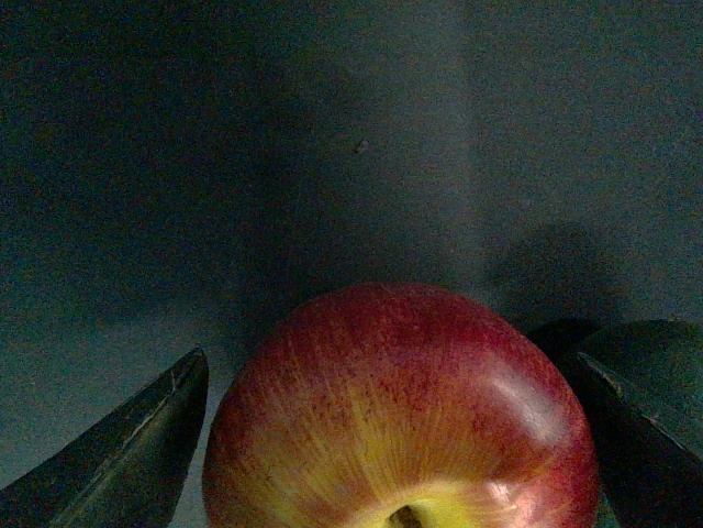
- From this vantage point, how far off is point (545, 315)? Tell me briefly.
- Point (545, 315) has a depth from the camera of 144mm.
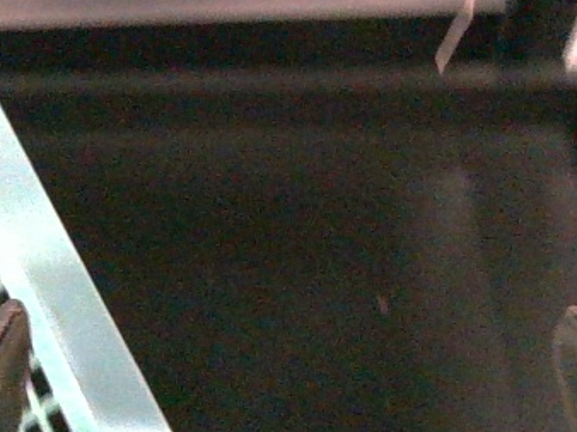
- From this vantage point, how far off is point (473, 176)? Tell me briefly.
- Point (473, 176) has a depth from the camera of 710mm.
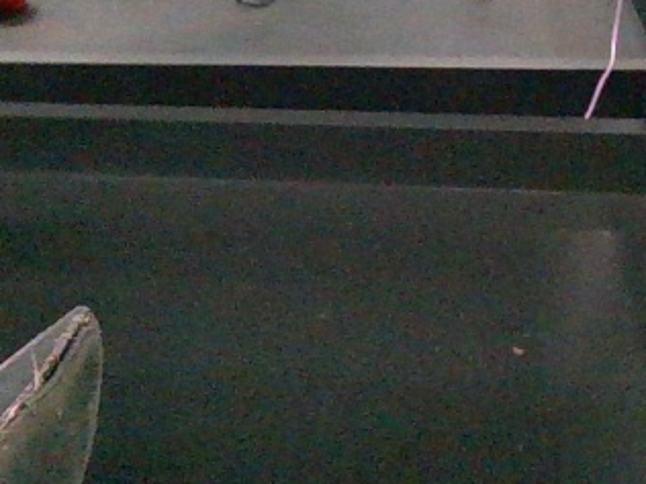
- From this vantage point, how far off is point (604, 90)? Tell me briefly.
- Point (604, 90) has a depth from the camera of 835mm.
